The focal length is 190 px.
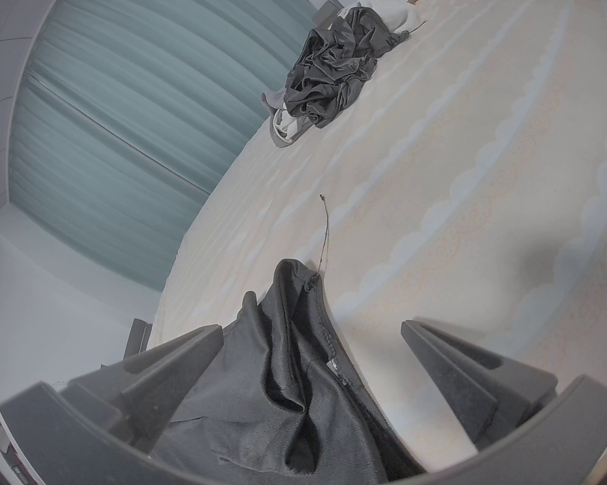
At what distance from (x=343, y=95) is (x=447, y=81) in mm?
172

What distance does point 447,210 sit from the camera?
0.340 ft

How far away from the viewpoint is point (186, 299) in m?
0.480

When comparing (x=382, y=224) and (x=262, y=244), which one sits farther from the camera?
(x=262, y=244)

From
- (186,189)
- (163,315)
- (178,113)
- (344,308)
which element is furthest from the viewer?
(186,189)

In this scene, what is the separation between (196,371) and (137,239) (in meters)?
2.346

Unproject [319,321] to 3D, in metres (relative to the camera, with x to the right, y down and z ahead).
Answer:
(0.011, 0.058, 0.137)

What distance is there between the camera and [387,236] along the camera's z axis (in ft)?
0.432

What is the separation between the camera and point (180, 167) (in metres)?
1.402

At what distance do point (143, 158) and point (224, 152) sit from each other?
713 mm

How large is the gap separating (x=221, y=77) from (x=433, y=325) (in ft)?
5.564

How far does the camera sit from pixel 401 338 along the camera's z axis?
9.6 centimetres

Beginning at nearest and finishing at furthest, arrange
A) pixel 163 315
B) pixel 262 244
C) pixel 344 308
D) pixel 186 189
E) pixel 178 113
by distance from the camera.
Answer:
pixel 344 308, pixel 262 244, pixel 163 315, pixel 178 113, pixel 186 189

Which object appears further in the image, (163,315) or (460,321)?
(163,315)

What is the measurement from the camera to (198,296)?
1.313ft

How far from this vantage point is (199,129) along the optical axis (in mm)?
1259

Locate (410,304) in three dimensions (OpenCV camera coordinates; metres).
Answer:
(0.061, 0.036, 0.101)

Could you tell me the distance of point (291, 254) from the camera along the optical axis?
0.207m

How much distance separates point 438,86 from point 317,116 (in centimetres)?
19.7

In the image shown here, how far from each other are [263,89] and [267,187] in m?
1.330

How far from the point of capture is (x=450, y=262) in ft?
0.302

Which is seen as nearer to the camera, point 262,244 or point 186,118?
point 262,244

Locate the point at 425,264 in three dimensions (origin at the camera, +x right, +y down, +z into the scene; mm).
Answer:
(72, 13, 103)
